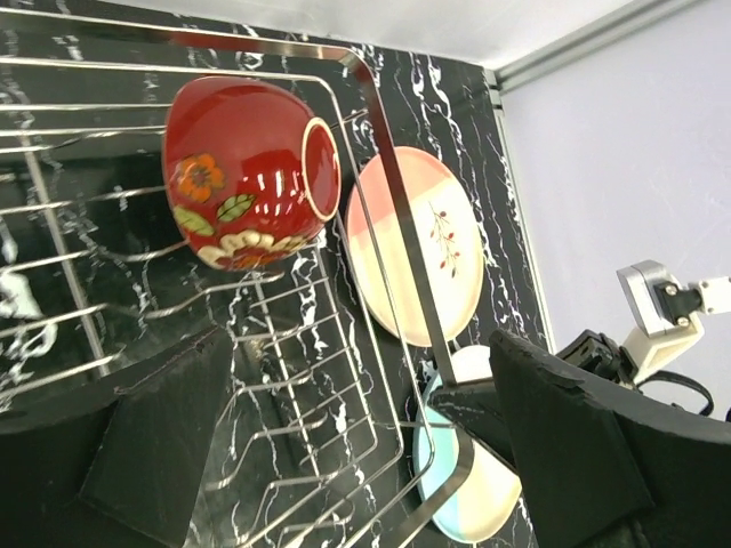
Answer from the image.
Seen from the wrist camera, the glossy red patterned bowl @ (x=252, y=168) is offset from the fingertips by fifty-four millimetres to the left.
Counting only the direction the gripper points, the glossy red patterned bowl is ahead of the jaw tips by ninety-seven millimetres.
